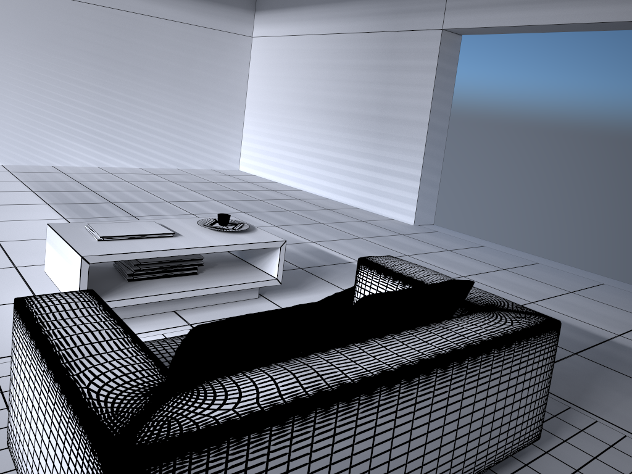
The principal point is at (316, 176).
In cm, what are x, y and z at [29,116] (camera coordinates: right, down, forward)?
(-373, -79, 710)

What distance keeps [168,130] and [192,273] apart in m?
5.49

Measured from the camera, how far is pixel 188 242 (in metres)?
3.02

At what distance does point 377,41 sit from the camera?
6.75m

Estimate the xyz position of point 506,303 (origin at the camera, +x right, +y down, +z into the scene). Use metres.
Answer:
(0.74, 0.49, 2.10)

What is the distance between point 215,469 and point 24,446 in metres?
0.72

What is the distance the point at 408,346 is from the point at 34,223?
12.6ft

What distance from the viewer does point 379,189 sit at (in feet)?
22.0

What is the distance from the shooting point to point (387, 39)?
6.63 m

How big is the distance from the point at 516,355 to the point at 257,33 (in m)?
7.80

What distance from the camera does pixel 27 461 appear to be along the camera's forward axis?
1.46 m

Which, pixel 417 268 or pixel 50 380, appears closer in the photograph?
pixel 50 380

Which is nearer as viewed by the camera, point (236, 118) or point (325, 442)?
point (325, 442)

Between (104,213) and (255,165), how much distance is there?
3.94 meters

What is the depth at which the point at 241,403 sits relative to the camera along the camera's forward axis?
1.20 meters

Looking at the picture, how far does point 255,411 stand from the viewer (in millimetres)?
1178

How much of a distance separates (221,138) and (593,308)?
6.31 metres

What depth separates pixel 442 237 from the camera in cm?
582

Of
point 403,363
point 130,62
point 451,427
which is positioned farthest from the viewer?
point 130,62

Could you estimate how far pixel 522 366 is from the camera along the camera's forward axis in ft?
6.09

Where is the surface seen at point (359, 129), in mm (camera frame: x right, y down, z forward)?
(559, -598, 6983)

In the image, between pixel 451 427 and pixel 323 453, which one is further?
pixel 451 427

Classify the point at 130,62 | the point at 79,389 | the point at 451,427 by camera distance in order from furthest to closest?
the point at 130,62, the point at 451,427, the point at 79,389
